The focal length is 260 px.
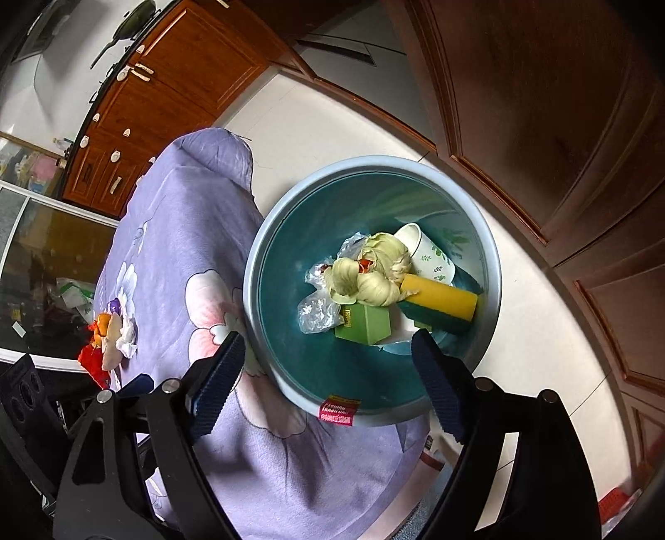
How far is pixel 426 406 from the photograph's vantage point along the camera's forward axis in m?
0.154

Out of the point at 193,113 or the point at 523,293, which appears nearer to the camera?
the point at 523,293

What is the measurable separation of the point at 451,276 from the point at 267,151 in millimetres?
920

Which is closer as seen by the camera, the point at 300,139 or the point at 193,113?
the point at 300,139

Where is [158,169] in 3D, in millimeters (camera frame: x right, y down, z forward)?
(-298, -172, 349)

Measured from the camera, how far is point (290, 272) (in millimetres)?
295

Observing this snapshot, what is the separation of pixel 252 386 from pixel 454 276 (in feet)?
0.871

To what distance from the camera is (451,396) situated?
0.224 ft

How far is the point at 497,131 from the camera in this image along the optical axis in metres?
0.261

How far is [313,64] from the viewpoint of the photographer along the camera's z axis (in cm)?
65.1

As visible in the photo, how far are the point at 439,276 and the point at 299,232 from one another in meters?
0.176

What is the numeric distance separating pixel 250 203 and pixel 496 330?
564 millimetres

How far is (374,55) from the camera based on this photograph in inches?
13.43

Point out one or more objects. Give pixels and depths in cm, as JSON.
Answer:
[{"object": "paper cup", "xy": [428, 254], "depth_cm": 28.3}, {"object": "yellow sponge", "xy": [441, 303], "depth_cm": 19.7}, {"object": "pale green corn husk", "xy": [374, 274], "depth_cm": 20.6}, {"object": "green carton", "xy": [366, 326], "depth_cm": 26.6}, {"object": "blue-rimmed teal bin", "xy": [258, 258], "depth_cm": 25.1}]

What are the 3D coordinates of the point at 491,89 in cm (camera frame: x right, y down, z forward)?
(19.4, -21.4, 20.2)

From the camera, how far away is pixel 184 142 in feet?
1.199

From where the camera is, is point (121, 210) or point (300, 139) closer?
point (300, 139)

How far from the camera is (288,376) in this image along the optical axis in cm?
21.8
